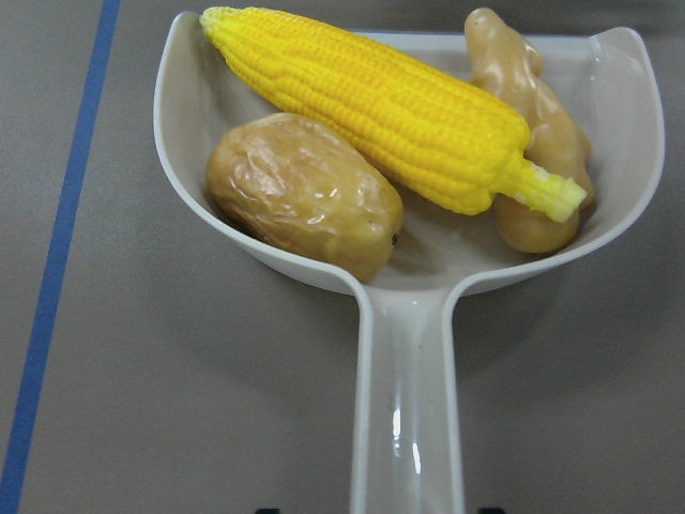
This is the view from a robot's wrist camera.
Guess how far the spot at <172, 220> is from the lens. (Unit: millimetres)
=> roughly 248 millimetres
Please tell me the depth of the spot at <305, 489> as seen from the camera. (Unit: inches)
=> roughly 8.3 inches
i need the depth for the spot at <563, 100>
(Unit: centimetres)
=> roughly 25.9 centimetres
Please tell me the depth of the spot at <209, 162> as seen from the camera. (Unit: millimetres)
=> roughly 213 millimetres
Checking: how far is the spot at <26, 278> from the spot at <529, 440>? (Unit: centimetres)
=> roughly 24.4 centimetres
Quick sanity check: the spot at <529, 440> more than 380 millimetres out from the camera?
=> no
